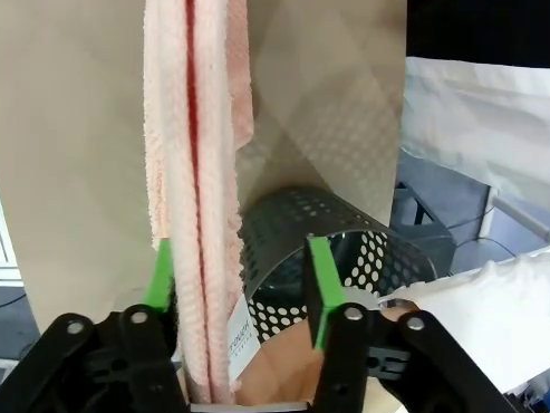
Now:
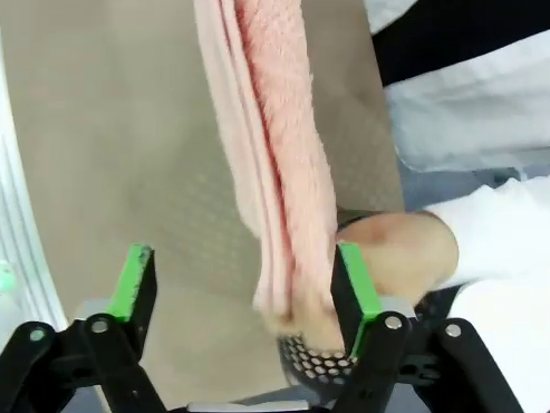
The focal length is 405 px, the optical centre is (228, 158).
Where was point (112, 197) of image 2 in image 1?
[76, 134]
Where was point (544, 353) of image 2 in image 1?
[487, 361]
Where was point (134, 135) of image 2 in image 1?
[111, 68]
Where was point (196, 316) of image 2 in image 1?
[151, 273]
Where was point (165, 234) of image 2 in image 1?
[130, 184]
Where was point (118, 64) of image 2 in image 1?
out of view
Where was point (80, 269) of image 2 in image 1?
[33, 208]
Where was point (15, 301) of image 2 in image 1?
out of view
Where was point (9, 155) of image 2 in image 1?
out of view
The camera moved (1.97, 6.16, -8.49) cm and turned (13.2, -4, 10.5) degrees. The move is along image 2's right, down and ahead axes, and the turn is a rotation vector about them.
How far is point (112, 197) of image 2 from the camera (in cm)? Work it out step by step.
In image 1: (76, 134)
Lens distortion: too large to triangulate
Depth by eye ~ 59.6 cm
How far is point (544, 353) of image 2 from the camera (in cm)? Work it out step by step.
In image 1: (487, 361)
Lens distortion: too large to triangulate
Depth by eye ~ 71.8 cm
